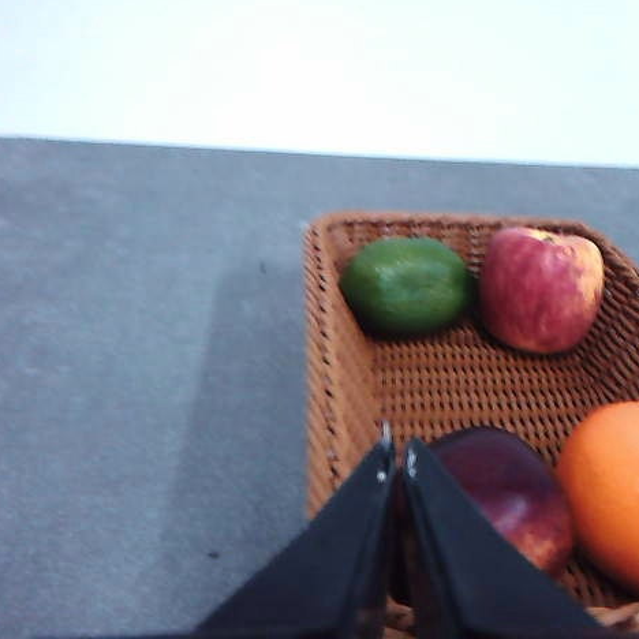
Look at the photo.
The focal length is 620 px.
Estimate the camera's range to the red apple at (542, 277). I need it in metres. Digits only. 0.336
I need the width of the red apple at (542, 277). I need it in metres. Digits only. 0.069
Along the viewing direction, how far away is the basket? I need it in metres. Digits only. 0.340
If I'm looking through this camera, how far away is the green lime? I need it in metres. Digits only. 0.346
